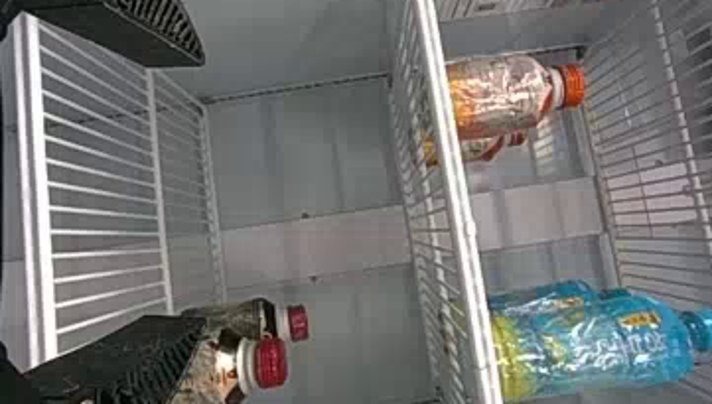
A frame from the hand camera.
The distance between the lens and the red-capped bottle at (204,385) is 12.7 inches.
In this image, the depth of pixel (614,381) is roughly 12.8 inches.
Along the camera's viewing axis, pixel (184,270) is 23.2 inches out.
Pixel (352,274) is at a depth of 24.9 inches.
